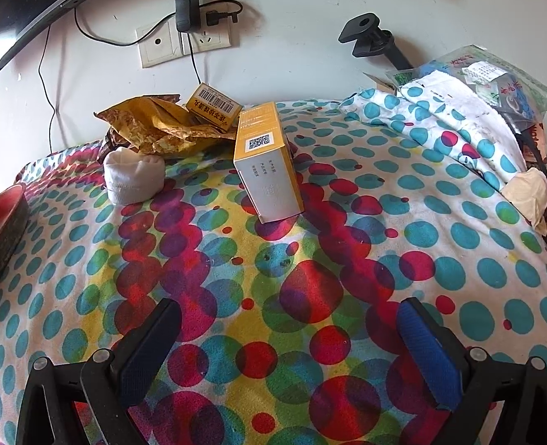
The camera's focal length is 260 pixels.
Can you tell how far the crumpled gold wrapper @ 153,128 is from the camera, in centimetres? Just the number.
19.4
quick check: the smaller yellow box @ 213,105 or the spotted cloth @ 290,277 closer to cam?
spotted cloth
What depth does the camera see pixel 293,162 at, in centimetres? Just the number.
23.7
Tell me how much more distant pixel 118,291 is than pixel 221,431. (Unit: centimetres) Just the number.
6.2
Work out which of pixel 448,316 and pixel 214,211 is closer to the camera.
pixel 448,316
